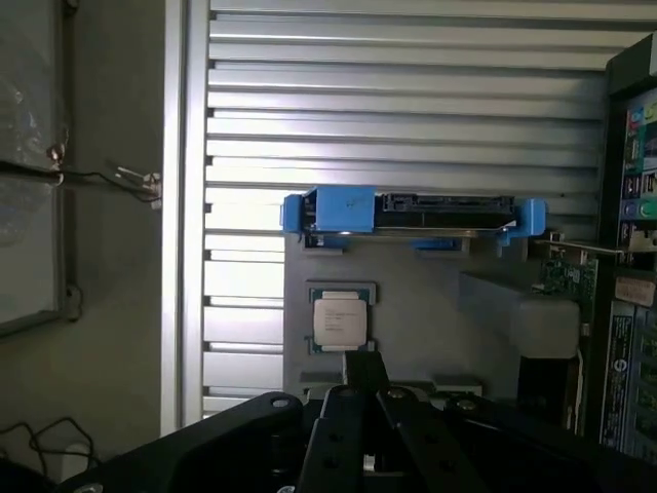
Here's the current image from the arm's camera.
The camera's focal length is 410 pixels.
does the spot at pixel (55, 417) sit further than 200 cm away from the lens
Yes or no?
no
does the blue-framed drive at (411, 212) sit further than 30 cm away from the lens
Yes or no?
no
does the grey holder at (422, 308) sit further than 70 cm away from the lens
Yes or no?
no
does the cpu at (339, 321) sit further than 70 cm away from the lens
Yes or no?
no
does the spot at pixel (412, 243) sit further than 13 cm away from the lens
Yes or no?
yes
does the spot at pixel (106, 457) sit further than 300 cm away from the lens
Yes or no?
no
